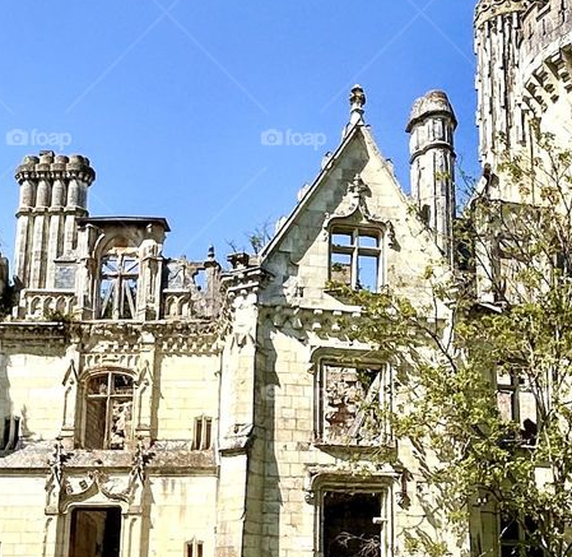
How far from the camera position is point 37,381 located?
1113 inches

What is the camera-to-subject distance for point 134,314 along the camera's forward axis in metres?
29.1

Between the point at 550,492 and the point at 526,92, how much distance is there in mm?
12161

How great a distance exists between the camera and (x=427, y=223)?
27407mm

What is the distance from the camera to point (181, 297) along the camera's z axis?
29039 mm

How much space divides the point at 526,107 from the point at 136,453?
14866mm

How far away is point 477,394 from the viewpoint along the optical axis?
23821 mm

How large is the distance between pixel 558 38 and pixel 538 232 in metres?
6.54

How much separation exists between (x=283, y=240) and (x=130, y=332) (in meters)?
5.36

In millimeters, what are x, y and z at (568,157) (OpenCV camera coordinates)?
(6856, -2911, 25735)

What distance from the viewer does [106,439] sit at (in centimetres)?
2801

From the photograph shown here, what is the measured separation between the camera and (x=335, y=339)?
2568 centimetres

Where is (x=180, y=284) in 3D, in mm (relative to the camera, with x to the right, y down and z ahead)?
(-2989, 193, 29532)

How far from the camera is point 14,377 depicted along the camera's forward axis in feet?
92.8

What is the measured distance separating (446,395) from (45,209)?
13.7m

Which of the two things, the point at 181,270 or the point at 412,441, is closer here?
the point at 412,441

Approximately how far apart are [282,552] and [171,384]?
21.3 feet

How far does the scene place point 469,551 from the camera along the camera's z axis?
78.3ft

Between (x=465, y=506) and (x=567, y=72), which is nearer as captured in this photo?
(x=465, y=506)

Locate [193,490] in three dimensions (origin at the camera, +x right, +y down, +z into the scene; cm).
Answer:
(-237, 538, 2624)

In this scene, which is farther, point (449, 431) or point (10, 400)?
point (10, 400)
